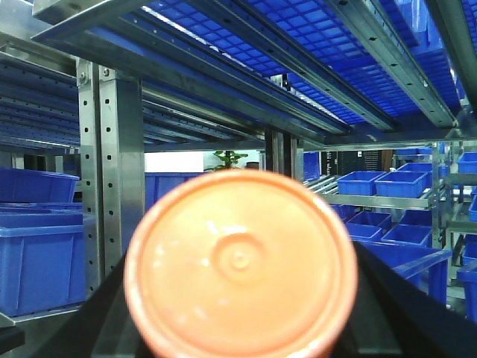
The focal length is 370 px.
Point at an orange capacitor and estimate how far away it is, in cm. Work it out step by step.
Location: (242, 268)
Opposite edges: (126, 264), (356, 264)
Apparent size = 356 - 126 = 230 px
True size ≈ 5.0 cm
Depth = focal length · true size / apparent size = 370 · 5.0 / 230 = 8.0 cm
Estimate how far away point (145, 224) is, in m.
0.09
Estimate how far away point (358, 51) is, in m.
0.62
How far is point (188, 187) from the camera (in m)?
0.09
